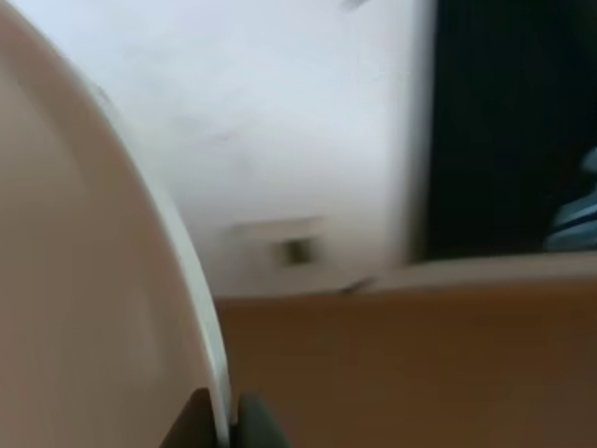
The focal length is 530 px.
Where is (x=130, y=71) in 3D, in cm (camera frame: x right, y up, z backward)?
(-16.8, 15.2, -51.1)

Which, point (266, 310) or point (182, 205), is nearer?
point (182, 205)

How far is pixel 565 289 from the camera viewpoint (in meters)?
0.856

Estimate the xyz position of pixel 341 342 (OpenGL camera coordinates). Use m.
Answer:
(0.063, -0.181, -0.833)

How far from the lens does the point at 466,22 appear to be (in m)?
0.544

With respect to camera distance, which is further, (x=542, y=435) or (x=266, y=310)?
(x=266, y=310)

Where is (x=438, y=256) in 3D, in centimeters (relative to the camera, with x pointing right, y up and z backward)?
(22.7, -5.4, -92.0)

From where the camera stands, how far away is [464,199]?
2.626 feet

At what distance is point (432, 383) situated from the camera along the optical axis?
30.30 inches

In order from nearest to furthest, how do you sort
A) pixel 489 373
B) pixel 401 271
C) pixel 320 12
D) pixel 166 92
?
pixel 320 12
pixel 166 92
pixel 489 373
pixel 401 271

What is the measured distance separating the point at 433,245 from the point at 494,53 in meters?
0.366

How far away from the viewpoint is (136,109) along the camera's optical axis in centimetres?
55.6

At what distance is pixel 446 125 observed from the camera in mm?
672

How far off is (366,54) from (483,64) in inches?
6.16

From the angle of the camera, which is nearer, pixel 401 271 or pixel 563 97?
pixel 563 97

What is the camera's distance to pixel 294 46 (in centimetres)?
50.0

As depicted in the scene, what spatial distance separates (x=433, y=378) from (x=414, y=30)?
0.484 metres

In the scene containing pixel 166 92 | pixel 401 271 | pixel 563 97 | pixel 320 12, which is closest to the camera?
pixel 320 12

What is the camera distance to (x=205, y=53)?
1.632 ft

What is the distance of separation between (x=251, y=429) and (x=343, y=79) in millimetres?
499

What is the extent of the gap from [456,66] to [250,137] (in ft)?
0.760

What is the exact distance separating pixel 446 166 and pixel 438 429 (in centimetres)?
34.4

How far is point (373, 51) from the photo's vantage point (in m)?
0.517
